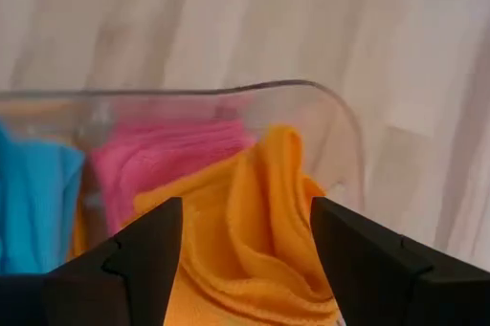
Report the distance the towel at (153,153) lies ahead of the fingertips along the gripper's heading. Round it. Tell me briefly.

That'd be 8 centimeters.

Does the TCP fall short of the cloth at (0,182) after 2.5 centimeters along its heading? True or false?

true

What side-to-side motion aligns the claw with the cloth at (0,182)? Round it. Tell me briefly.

About 12 centimeters to the left.

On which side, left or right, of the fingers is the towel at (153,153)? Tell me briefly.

Left for the towel at (153,153).

